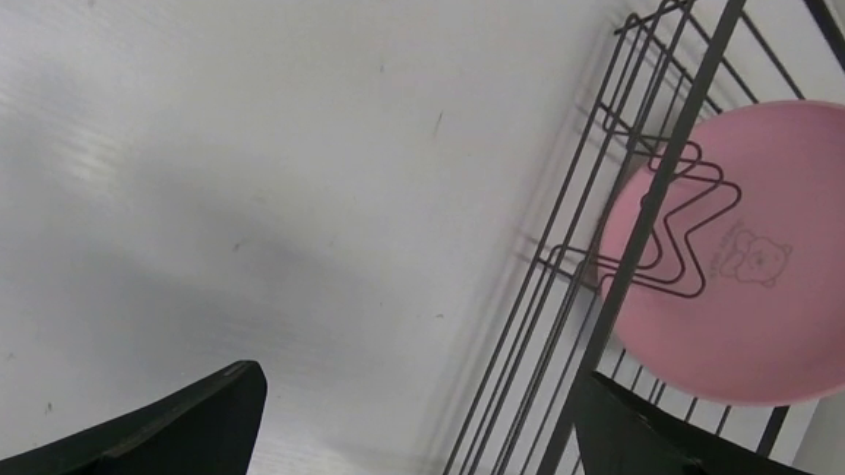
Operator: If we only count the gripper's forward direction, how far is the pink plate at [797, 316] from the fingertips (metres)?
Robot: About 0.155 metres, forward only.
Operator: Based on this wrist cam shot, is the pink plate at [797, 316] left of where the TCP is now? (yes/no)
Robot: no
